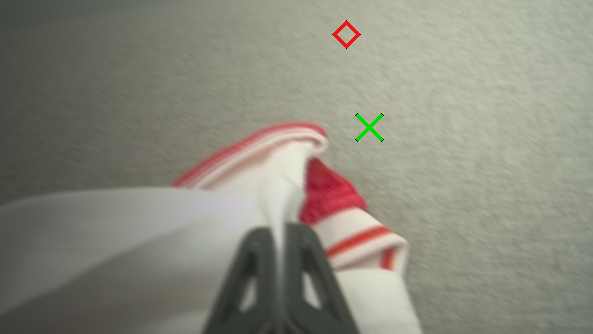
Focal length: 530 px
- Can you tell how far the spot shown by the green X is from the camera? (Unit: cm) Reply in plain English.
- The distance from the camera to the spot shown by the green X is 23.4 centimeters.
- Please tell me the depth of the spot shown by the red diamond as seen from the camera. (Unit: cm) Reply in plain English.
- Seen from the camera, the spot shown by the red diamond lies at a depth of 30.2 centimeters.
